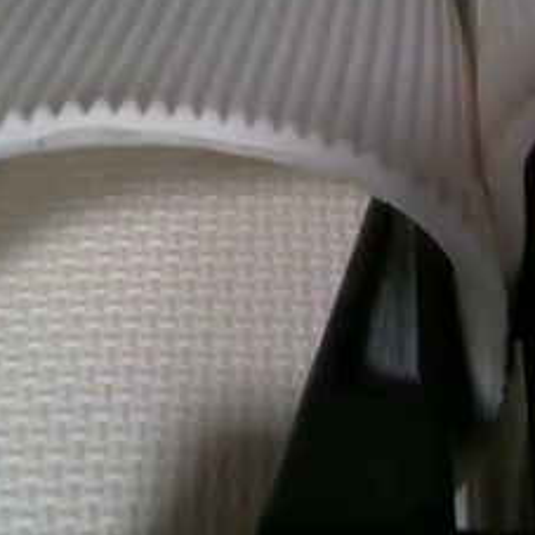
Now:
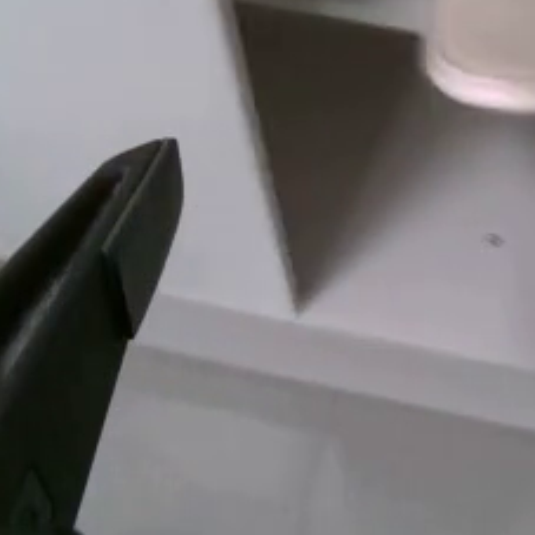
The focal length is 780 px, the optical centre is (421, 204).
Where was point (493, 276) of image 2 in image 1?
out of view
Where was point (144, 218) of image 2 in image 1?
on the gripper
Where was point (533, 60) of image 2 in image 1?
out of view
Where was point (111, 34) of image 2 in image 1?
out of view
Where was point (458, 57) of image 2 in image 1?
out of view
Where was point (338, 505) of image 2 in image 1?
out of view
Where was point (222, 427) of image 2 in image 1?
out of view
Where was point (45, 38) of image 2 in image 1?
out of view
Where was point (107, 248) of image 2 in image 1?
on the gripper
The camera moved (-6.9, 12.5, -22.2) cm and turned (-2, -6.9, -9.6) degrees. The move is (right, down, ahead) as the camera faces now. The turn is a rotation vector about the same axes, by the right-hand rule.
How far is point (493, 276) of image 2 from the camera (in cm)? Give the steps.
Match in image 1: out of view, so can't triangulate
Estimated depth ≈ 53.1 cm
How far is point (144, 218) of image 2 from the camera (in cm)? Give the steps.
Match in image 1: it moves with the camera, so can't triangulate
Estimated depth ≈ 11.7 cm
